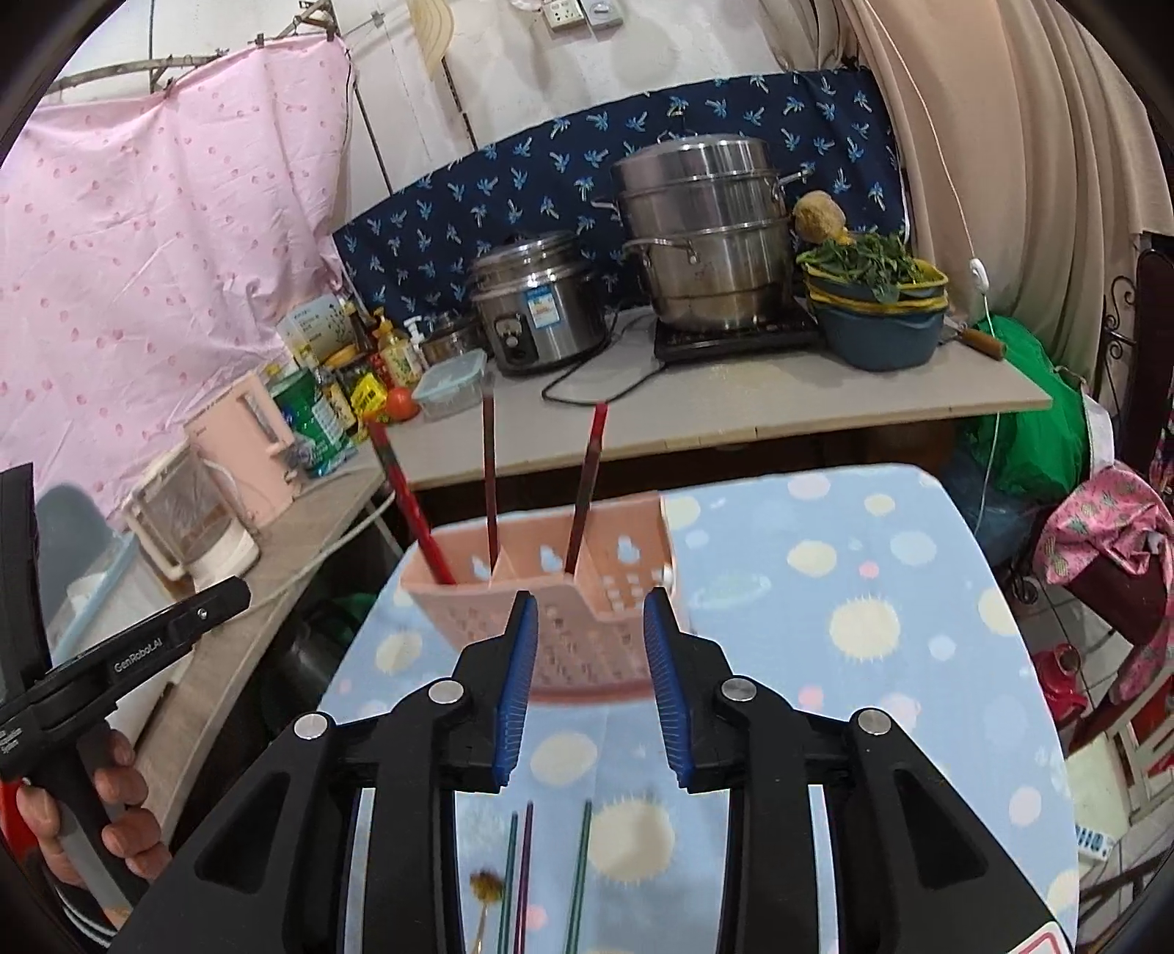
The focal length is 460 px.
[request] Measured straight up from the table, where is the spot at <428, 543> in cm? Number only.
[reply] 14.1
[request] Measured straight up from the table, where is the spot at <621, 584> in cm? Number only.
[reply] 7.0
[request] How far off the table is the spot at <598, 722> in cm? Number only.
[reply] 0.0
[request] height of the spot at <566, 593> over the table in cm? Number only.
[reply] 13.3
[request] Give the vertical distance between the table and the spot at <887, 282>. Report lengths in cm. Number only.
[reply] 17.4
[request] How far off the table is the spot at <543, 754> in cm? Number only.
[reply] 0.0
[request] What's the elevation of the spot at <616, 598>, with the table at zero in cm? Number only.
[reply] 5.6
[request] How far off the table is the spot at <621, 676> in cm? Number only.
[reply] 3.1
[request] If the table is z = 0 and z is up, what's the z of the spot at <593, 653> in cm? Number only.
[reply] 6.6
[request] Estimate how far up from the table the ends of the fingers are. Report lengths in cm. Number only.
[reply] 21.7
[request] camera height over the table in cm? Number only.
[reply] 31.6
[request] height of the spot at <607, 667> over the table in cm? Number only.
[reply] 4.6
